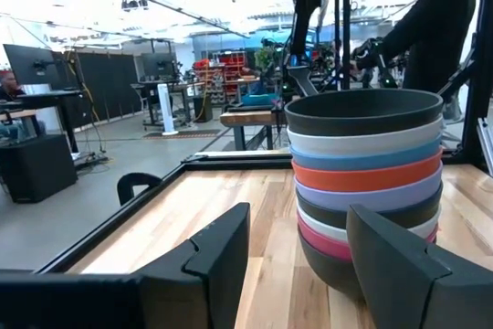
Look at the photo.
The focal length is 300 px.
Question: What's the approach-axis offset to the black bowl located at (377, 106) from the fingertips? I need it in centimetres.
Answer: It's 24.0 centimetres.

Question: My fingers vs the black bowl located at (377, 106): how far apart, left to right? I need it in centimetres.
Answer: Probably 10.2 centimetres to the right.

